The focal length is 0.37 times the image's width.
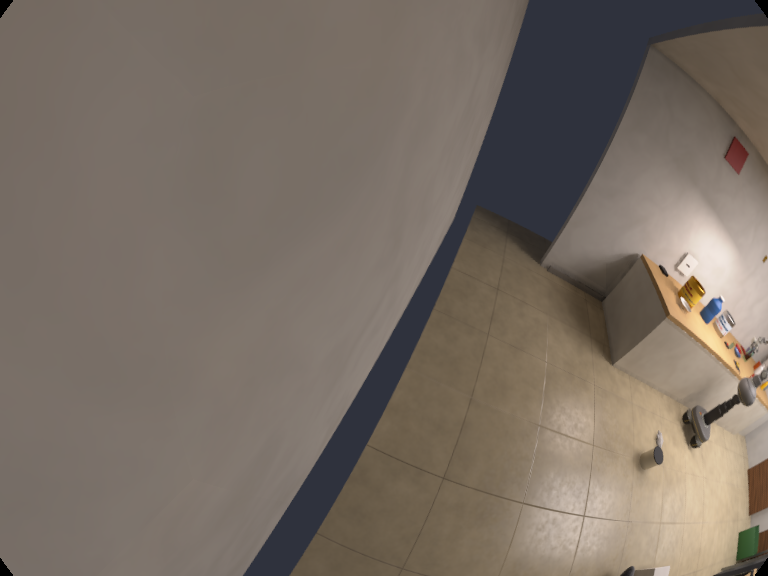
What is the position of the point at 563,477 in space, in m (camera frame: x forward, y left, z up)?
(1.391, -1.264, -1.334)

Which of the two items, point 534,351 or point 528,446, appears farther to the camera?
point 534,351

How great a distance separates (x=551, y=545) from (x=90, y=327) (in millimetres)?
2264

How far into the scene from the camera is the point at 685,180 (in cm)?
153.4

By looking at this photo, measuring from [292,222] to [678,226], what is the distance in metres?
3.714

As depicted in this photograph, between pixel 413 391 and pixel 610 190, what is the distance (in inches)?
106.80

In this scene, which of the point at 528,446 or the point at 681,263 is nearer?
the point at 528,446

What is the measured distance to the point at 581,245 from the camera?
2.624m

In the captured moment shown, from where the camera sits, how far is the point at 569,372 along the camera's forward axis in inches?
80.05

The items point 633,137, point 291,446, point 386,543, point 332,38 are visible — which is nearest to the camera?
point 332,38

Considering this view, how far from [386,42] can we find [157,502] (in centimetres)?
58.3

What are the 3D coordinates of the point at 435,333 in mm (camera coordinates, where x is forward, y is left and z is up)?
(2094, -389, -344)

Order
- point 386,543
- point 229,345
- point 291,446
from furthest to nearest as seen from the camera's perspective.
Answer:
point 386,543
point 291,446
point 229,345

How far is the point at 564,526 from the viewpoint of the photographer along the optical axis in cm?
113.1

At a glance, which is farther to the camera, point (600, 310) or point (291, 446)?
point (600, 310)

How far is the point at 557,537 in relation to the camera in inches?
42.48

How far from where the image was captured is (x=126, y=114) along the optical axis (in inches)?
2.95

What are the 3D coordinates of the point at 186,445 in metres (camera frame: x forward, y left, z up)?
(0.219, 0.212, -0.169)

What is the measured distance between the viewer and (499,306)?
242.2 centimetres

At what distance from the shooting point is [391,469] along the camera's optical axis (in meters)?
1.373

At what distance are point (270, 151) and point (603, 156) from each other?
3104mm

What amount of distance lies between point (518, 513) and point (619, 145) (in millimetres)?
3164

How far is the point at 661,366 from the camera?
183.6cm
